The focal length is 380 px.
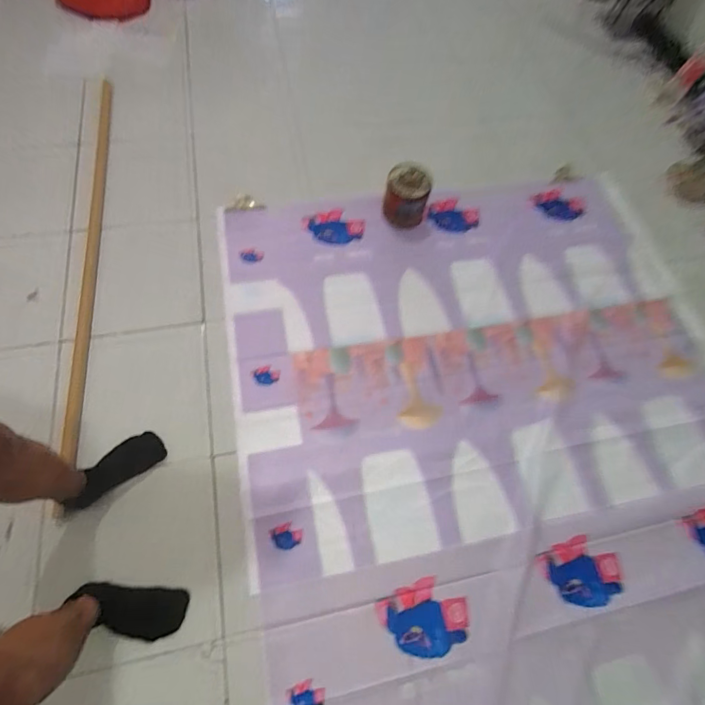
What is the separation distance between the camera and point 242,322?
44.55 inches

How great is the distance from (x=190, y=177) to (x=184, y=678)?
58.13 inches

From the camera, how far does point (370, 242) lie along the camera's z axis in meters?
1.299

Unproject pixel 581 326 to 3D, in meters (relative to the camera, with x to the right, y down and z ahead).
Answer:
(0.736, -0.085, 1.246)

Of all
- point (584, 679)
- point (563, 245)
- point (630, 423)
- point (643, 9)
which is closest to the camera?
point (584, 679)

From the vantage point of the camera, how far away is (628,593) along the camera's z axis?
93.5cm

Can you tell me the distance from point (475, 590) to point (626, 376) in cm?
77.1

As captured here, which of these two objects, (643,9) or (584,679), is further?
(643,9)

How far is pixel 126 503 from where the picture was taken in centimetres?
93.3

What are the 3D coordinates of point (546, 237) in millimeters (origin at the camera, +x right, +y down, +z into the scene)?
(681, -404, 1351)

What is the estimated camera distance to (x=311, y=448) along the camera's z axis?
1.030m

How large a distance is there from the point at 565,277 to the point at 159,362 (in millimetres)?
1325

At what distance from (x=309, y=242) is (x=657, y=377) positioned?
1155 mm

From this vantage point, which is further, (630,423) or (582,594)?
(630,423)

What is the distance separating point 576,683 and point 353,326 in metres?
1.033

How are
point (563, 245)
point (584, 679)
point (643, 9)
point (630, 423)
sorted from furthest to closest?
point (643, 9), point (563, 245), point (630, 423), point (584, 679)

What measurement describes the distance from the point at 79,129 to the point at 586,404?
196.0 centimetres

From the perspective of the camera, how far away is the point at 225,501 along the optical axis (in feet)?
3.162

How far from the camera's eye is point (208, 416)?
103.5cm

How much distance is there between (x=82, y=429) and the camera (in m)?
0.964

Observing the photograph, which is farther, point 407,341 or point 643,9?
point 643,9

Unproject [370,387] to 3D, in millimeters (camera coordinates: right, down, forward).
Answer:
(51, 101, 1102)

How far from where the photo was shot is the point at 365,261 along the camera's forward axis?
1.269m
